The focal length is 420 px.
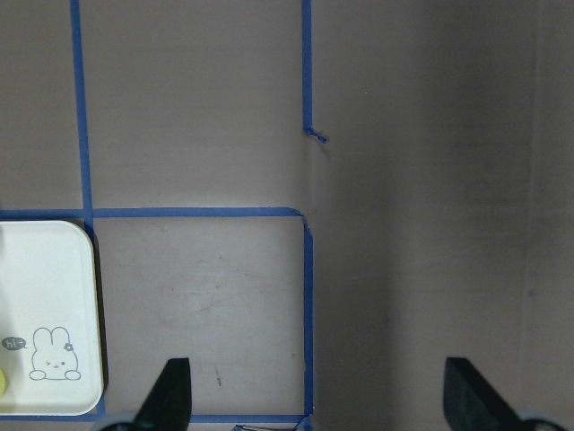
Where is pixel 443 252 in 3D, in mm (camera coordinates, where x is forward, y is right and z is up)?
(454, 168, -39)

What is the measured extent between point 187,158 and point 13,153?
0.619 ft

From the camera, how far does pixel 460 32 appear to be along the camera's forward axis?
0.429 metres

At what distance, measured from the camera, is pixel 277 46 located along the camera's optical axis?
0.432 meters

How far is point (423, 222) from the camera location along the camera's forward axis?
451 millimetres

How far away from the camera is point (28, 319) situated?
465mm

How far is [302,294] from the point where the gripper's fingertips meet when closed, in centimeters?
30.2

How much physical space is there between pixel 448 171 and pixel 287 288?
0.707ft

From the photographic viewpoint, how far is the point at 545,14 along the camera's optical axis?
16.79 inches

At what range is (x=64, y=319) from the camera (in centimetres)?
46.4

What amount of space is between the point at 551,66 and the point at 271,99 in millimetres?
294

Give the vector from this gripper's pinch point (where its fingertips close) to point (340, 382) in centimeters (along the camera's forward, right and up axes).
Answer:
(31.2, 4.6, -13.0)

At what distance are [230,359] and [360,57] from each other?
357 mm

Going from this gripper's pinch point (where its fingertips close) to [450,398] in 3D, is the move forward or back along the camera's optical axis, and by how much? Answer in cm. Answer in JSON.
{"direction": "back", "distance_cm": 2.0}

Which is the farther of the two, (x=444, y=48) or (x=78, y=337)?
(x=78, y=337)

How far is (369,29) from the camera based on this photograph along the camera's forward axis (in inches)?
16.90

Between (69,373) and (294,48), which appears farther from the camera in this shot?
(69,373)

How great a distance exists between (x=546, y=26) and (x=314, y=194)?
296 mm

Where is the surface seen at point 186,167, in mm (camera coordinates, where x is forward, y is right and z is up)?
(446, -110, 53)

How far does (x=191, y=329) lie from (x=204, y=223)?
12.2 cm

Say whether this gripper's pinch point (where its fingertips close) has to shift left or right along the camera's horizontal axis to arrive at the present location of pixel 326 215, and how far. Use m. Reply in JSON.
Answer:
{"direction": "right", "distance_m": 0.028}

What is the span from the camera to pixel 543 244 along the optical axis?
0.452 meters

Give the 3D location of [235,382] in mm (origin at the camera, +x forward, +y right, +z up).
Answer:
(473, -61, -188)

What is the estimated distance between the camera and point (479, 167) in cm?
44.4
